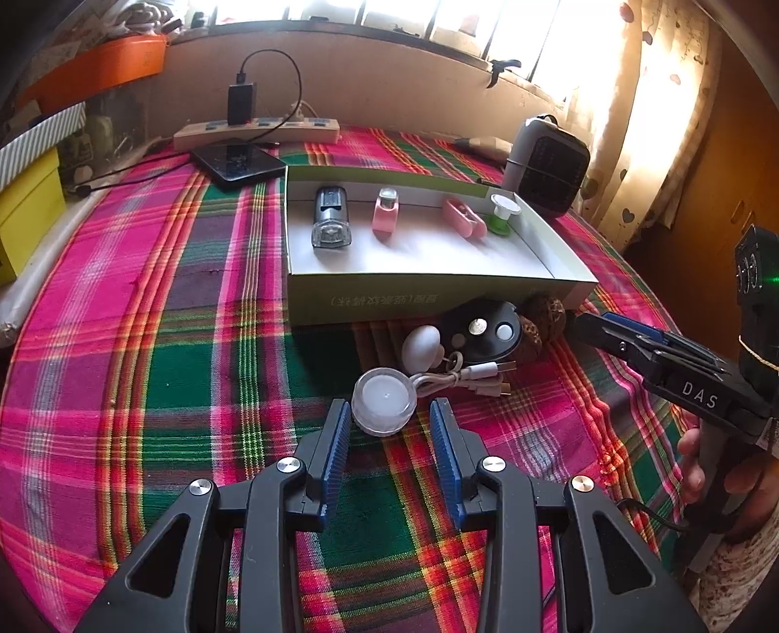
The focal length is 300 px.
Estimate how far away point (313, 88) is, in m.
0.412
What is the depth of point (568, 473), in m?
0.133
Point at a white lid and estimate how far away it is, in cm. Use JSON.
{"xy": [385, 394], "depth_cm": 12.4}
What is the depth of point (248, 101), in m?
0.298
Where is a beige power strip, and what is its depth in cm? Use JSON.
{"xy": [309, 130], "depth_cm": 34.7}
